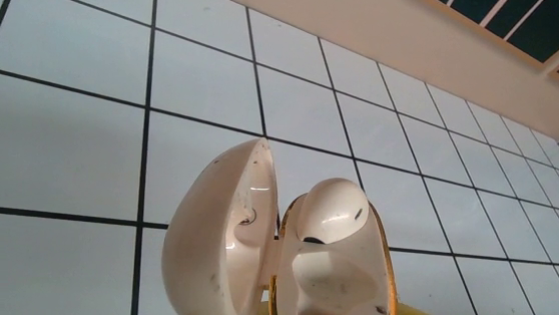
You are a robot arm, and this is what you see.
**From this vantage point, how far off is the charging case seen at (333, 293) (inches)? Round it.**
Roughly 3 inches

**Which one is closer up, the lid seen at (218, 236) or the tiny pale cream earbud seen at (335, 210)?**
The lid

